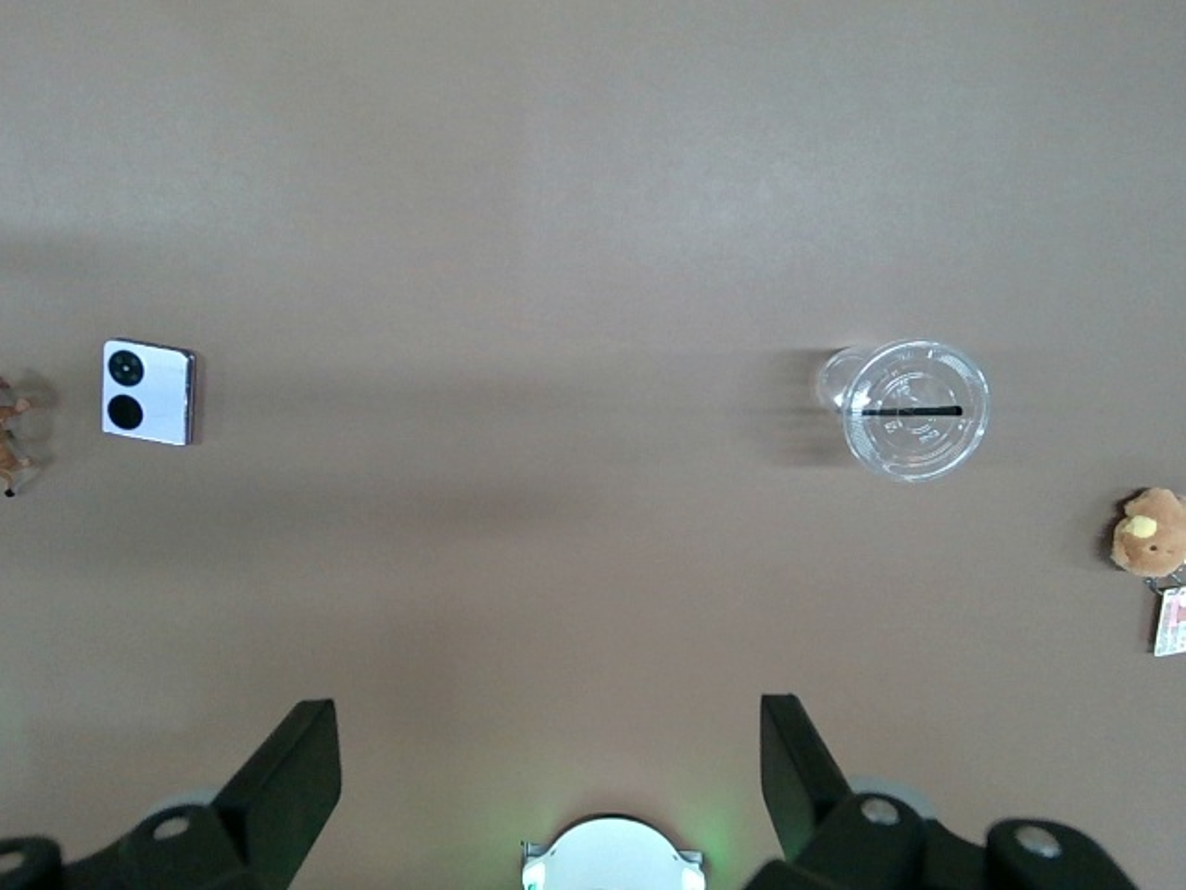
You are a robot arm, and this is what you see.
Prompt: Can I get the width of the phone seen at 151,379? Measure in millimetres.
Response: 81 millimetres or so.

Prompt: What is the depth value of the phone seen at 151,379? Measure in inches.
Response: 24.5 inches from the camera.

